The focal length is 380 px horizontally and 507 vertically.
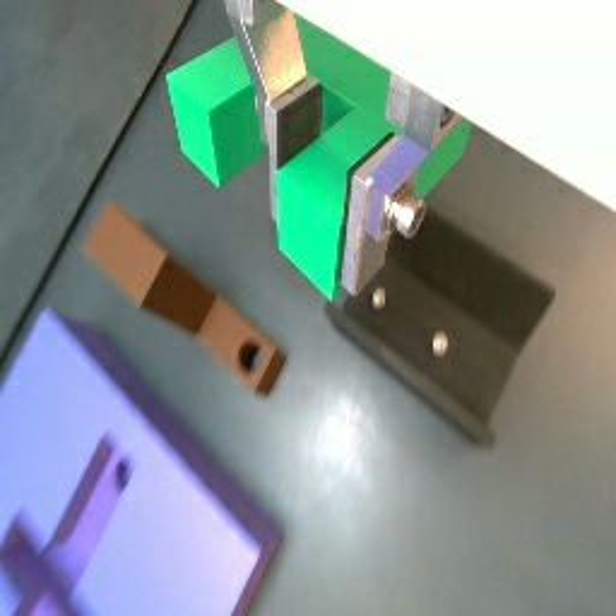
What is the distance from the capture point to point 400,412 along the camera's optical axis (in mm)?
279

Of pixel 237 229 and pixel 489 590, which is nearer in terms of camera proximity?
pixel 489 590

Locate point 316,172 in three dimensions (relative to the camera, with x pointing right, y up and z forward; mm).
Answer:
(6, 40, 145)

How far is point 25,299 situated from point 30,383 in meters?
0.11

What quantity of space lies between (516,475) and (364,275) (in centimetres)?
19.0

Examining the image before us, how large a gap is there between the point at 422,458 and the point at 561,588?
0.328 feet

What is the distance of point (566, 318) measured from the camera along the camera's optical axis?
26.4cm

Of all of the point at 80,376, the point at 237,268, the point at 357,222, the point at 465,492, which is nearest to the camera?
the point at 357,222

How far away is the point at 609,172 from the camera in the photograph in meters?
0.06

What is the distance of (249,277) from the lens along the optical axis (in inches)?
12.92

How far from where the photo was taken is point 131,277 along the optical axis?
236 millimetres

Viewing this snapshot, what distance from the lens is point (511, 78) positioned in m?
0.06

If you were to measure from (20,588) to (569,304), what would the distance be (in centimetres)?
42.7

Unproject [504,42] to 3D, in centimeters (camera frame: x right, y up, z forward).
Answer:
(3.3, 3.3, 6.1)

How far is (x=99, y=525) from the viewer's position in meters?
0.28

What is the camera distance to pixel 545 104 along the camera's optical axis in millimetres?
61

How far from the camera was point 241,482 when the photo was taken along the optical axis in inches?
11.73

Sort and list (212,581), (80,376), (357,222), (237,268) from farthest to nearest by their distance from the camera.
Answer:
(237,268), (80,376), (212,581), (357,222)

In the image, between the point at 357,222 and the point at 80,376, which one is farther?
the point at 80,376

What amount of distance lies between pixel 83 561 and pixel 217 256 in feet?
0.70

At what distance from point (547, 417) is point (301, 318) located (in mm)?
184

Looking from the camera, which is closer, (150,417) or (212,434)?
(150,417)

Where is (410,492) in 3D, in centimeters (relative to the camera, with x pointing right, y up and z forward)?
(7.8, -9.7, 26.8)
